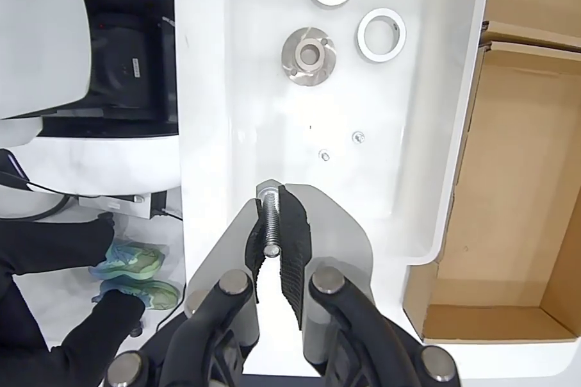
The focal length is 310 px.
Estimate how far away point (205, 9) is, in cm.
30.6
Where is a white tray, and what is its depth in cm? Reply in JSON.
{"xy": [454, 91], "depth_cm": 25.0}
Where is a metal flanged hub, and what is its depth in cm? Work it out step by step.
Pixel: (308, 56)
Opposite edges: (280, 57), (335, 57)
Span in pixels = 335 - 280 = 55 px
Actual span ≈ 5.7 cm
Depth = focal length * actual span / span in pixels = 310 * 5.7 / 55 = 32.1 cm
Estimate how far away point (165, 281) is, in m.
1.193
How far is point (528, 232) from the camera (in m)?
0.383
